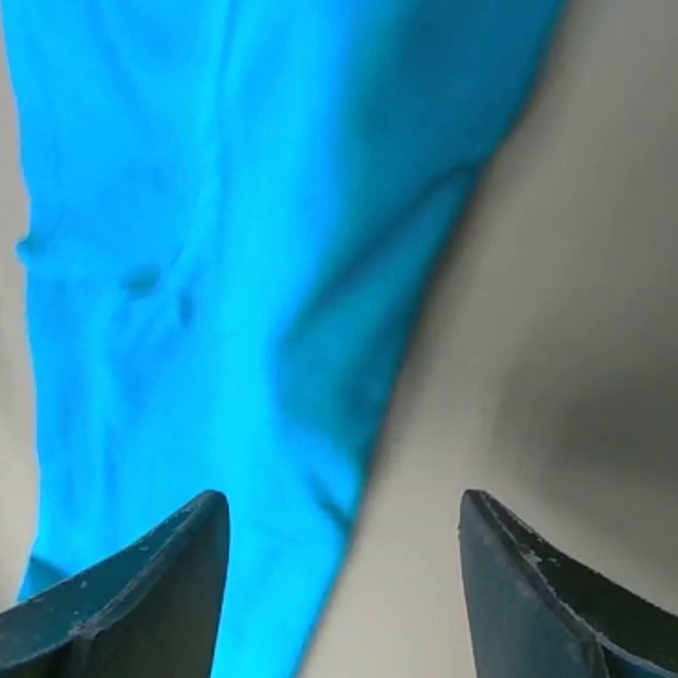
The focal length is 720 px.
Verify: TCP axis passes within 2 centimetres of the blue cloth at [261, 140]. No.
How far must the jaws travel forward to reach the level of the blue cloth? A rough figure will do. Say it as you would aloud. Six centimetres.
